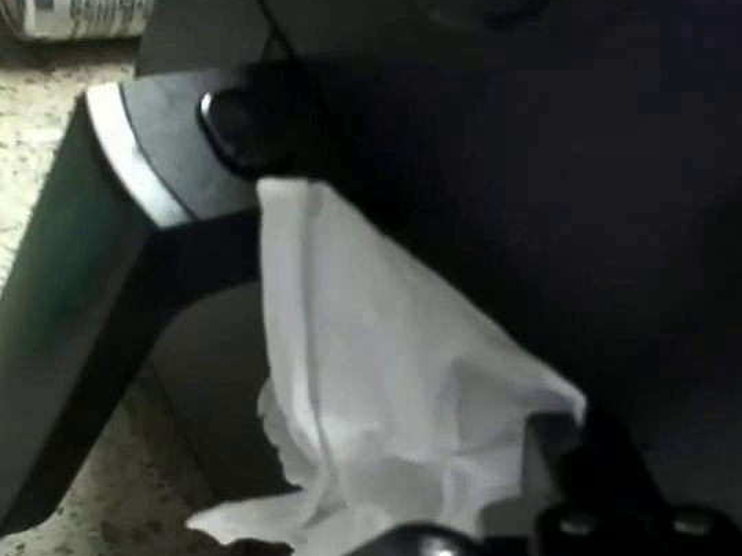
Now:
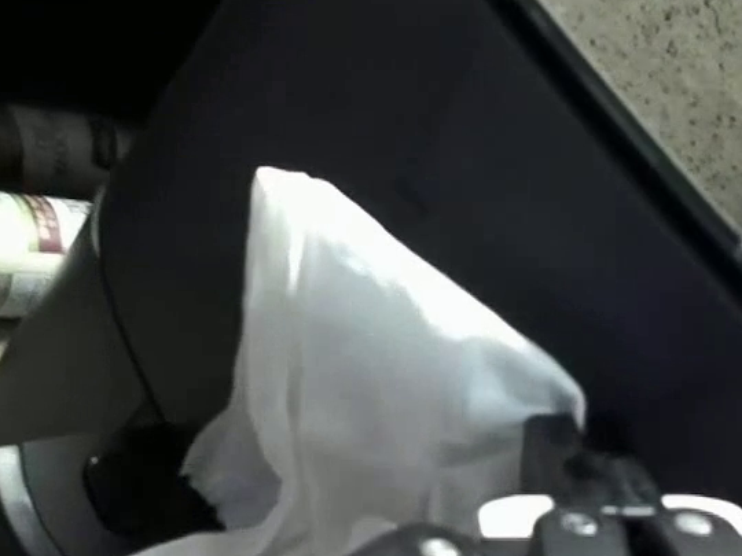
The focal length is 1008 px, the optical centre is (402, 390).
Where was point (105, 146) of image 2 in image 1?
out of view
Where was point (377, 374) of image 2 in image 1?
moved
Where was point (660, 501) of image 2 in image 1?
on the gripper
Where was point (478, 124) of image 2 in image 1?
out of view
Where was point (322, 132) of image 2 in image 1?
out of view
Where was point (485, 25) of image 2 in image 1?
out of view
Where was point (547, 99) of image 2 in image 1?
out of view
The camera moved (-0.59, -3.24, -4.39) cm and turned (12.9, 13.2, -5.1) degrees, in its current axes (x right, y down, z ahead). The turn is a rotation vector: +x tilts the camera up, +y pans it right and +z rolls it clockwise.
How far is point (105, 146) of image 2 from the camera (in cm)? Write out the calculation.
In image 1: out of view, so can't triangulate
Estimated depth ≈ 48.4 cm
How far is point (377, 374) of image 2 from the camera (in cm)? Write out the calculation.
In image 1: it moved, so can't triangulate
Estimated depth ≈ 16.9 cm
